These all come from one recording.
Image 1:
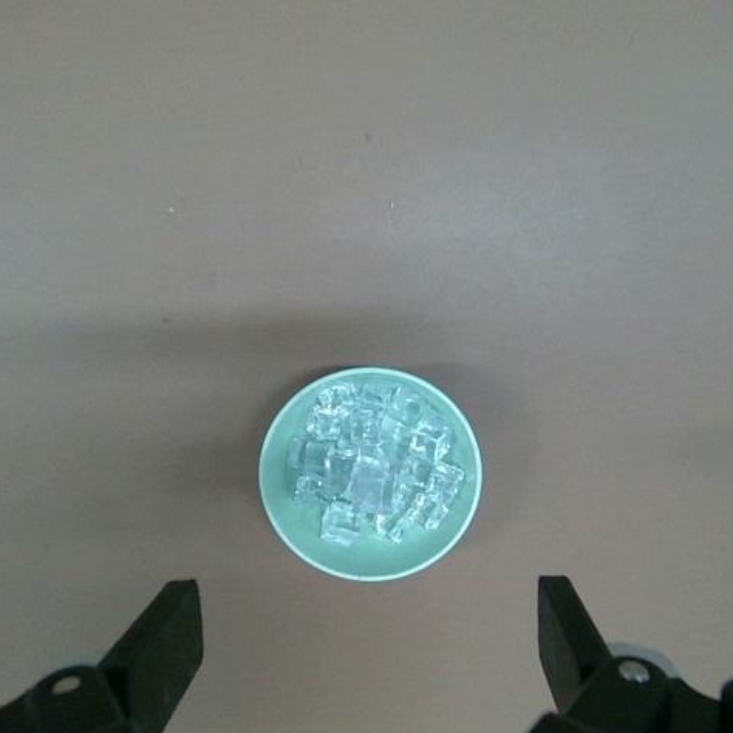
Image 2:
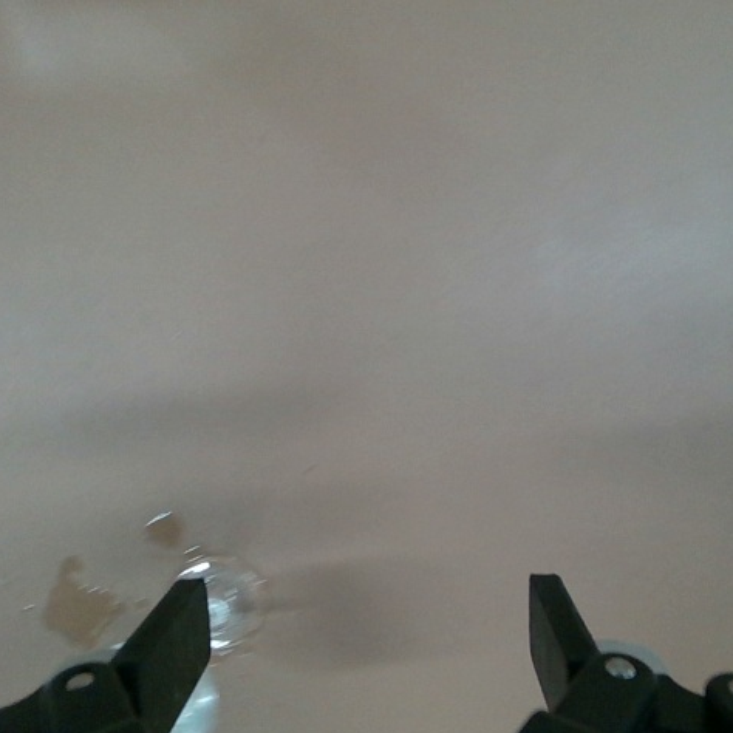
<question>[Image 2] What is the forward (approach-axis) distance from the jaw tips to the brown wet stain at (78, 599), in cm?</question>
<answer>25.8</answer>
